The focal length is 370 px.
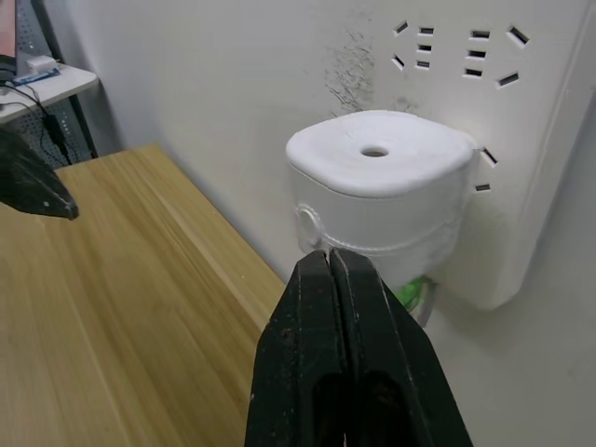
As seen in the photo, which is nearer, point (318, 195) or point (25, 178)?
point (318, 195)

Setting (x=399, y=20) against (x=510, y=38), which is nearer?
(x=510, y=38)

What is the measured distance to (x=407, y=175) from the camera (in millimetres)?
106

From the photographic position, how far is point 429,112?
15.4 cm

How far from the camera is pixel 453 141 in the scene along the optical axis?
0.431 feet

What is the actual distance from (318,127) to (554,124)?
7.9cm

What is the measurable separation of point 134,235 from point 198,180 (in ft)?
0.450

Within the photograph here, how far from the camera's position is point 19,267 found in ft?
1.313

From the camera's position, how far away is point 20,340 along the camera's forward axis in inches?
13.14

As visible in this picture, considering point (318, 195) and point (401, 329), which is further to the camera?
point (318, 195)

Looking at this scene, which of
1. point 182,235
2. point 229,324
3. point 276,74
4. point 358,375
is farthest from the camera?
point 182,235

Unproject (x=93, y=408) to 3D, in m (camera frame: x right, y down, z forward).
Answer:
(-0.166, 0.150, 0.293)

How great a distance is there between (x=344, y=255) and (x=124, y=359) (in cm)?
31.3

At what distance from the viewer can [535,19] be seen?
0.113 m

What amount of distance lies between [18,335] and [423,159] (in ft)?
1.290

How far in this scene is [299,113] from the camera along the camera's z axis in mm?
281

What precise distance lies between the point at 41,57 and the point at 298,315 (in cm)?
120.8

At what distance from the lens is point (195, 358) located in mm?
331

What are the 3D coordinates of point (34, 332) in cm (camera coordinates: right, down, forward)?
(-24.8, 10.3, 34.0)

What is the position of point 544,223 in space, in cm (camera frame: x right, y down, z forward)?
(10.6, 0.1, 15.7)

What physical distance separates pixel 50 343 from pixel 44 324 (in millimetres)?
26

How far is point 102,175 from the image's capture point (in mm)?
540

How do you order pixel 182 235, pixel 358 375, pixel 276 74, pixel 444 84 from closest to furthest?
1. pixel 358 375
2. pixel 444 84
3. pixel 276 74
4. pixel 182 235
